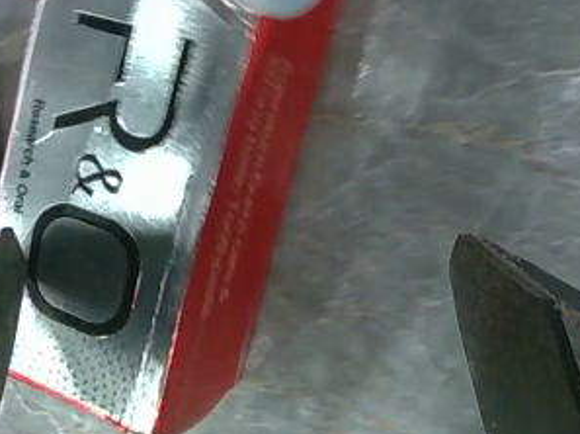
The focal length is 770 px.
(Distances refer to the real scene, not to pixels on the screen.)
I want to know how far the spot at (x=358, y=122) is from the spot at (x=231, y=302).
approximately 4.7 cm
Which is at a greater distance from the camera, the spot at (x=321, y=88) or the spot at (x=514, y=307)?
the spot at (x=321, y=88)
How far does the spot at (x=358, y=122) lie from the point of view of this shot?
approximately 16.7 cm
